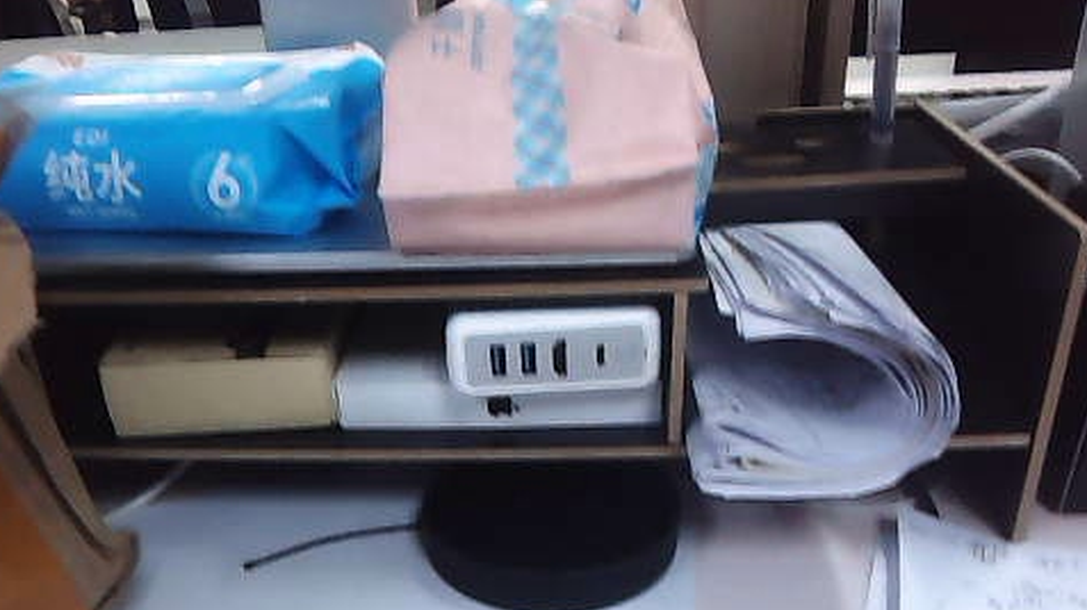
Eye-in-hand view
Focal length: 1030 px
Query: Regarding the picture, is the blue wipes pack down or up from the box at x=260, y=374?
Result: up
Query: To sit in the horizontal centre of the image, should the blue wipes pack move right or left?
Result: right
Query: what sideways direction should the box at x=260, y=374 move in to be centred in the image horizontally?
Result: right
